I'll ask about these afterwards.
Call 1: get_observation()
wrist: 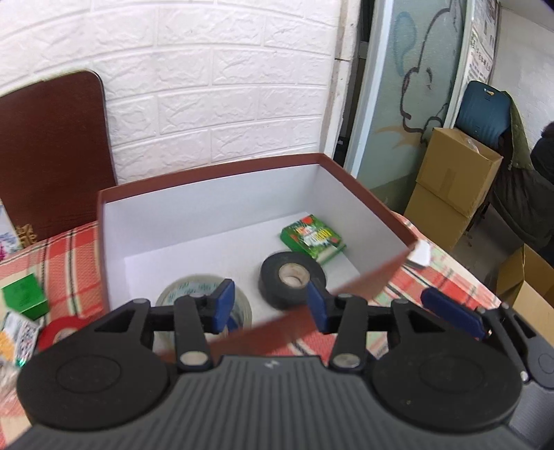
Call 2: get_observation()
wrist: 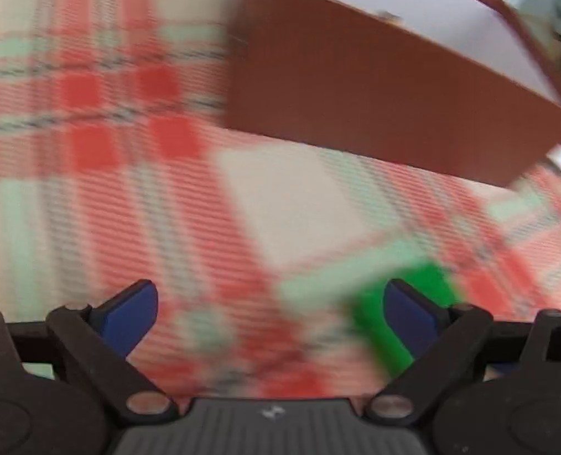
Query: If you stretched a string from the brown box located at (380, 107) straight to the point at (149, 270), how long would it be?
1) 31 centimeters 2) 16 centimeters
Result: 2)
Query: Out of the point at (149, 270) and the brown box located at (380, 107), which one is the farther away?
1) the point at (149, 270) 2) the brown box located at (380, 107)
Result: 2)
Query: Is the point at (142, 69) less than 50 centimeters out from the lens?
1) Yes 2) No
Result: 1)
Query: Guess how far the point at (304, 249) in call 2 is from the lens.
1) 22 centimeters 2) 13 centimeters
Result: 1)
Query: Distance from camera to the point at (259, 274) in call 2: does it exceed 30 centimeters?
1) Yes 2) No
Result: 2)
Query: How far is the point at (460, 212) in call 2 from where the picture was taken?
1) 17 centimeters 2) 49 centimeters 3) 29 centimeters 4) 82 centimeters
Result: 3)
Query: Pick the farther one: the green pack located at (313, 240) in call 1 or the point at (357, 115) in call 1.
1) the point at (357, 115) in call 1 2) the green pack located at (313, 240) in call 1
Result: 1)
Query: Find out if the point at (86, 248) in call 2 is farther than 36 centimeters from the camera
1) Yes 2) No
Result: 2)
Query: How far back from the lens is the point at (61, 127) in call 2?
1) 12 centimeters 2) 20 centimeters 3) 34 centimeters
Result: 2)
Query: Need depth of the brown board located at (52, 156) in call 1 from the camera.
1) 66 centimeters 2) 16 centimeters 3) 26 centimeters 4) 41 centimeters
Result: 3)
